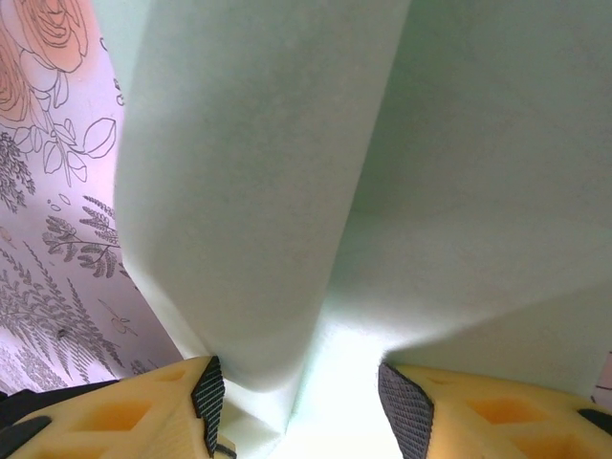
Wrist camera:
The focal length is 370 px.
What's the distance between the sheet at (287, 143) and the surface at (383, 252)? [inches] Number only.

1.1

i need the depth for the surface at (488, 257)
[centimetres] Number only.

6.4

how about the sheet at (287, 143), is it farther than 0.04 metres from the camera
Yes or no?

Yes.

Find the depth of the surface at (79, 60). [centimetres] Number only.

9.1

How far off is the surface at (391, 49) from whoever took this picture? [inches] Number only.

2.2

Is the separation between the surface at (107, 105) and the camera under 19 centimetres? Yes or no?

Yes.

